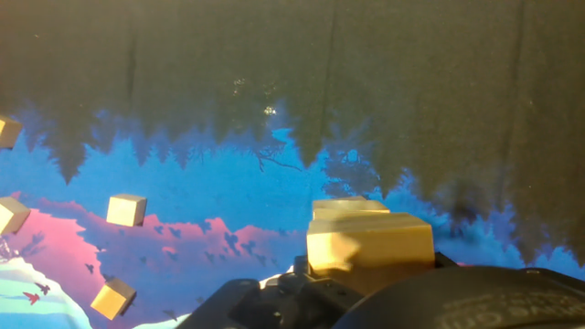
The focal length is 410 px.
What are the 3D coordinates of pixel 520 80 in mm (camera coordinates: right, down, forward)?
(259, -100, 485)

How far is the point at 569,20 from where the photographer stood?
19.02 inches

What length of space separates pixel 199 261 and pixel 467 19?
16.67 inches

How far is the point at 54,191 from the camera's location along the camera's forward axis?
1.605ft

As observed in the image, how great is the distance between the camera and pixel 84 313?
0.494 m

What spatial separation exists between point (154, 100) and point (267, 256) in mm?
227

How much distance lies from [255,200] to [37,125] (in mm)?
269

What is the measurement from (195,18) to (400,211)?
330mm

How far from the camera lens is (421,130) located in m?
0.486

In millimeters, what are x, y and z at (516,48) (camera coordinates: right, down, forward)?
(255, -137, 484)

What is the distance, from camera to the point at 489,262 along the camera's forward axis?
49.2cm

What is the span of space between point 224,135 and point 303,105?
0.326 feet

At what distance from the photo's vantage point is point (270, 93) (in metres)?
0.485

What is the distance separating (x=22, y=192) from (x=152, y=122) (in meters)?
0.174

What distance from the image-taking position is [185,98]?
48.5 centimetres

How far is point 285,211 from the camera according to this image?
0.490 meters

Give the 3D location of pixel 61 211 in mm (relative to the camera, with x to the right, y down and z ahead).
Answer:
(-279, 54, 490)

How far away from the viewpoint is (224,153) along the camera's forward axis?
0.488 m
